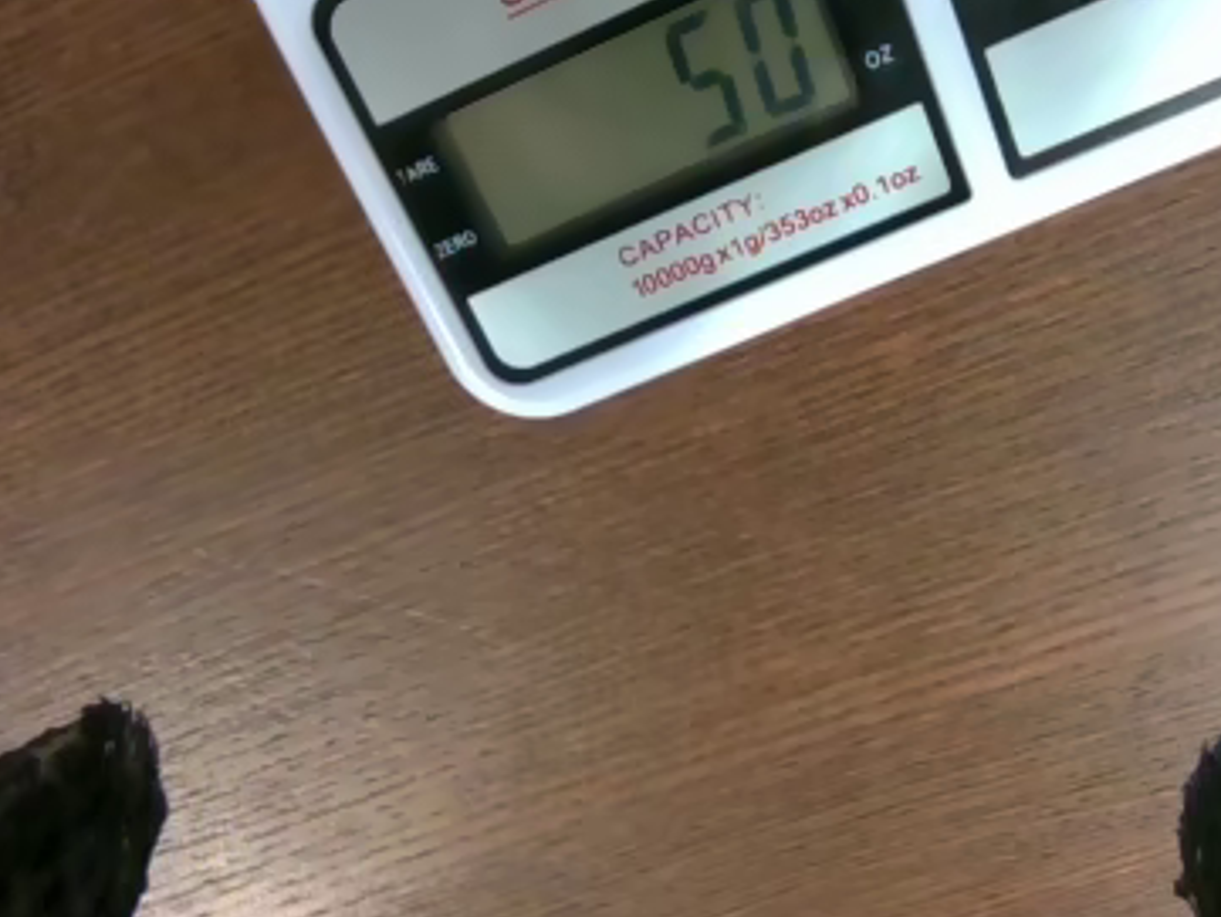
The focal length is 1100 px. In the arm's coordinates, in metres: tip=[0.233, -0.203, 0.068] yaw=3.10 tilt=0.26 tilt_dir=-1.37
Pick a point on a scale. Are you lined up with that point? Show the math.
Scale: at (725, 42)
Going straight down, the gripper lands at: (717, 517)
Offset right in the picture ~ 0.000 m
Offset up in the picture ~ 0.068 m
Picture right, in the arm's axes = (cos(yaw), sin(yaw)) = (cos(3.10), sin(3.10)) = (-0.999, 0.042)
Picture up, in the arm's axes = (-sin(yaw), cos(yaw)) = (-0.042, -0.999)
Move = offset right * picture right + offset up * picture up = 0.000 * (-0.999, 0.042) + 0.068 * (-0.042, -0.999) = (-0.003, -0.068) m
Goal = tip + move = (0.233, -0.203) + (-0.003, -0.068) = (0.230, -0.271) m
Length of the move = sqrt((-0.003)**2 + (-0.068)**2) = 0.068 m
Lined up (within 0.02 m)? 0.068 >= 0.02, so no
